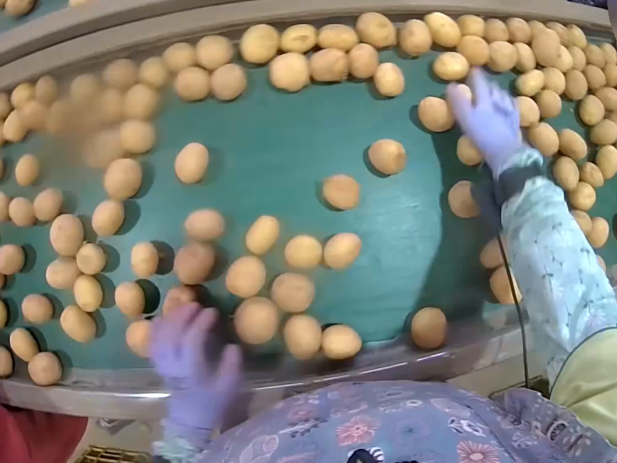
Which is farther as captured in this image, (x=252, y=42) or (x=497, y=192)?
(x=252, y=42)

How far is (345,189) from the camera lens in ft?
1.63

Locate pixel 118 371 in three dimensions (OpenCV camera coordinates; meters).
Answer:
(-0.316, 0.240, 0.536)

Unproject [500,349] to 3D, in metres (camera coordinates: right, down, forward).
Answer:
(0.283, 0.184, 0.488)

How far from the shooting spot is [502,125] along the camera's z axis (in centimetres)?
45.2

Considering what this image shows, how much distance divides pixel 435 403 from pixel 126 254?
0.47 m

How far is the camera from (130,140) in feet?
1.63

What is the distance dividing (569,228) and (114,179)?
1.910 ft

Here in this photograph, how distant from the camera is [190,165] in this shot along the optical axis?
49.3 centimetres

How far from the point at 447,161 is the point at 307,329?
12.78 inches

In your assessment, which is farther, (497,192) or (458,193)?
(458,193)

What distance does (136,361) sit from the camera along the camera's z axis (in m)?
0.55

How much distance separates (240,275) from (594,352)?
0.42 m

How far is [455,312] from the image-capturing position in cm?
53.4

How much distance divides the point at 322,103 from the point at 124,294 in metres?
0.42

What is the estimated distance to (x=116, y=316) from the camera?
52.7 centimetres

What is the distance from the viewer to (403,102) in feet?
1.86

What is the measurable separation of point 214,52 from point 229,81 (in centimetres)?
5.7

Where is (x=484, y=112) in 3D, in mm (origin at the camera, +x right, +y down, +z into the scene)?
(244, -162, 458)

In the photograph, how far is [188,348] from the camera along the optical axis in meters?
0.40
